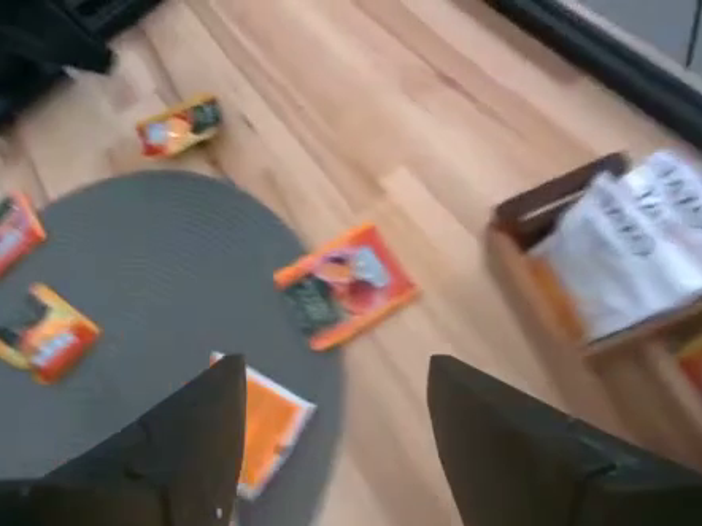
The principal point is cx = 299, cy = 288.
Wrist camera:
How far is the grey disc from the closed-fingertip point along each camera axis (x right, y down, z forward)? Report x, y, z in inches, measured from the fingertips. (-4.3, -2.0, 11.4)
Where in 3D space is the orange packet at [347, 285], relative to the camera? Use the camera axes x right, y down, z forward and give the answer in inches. (1.4, -0.1, 13.4)
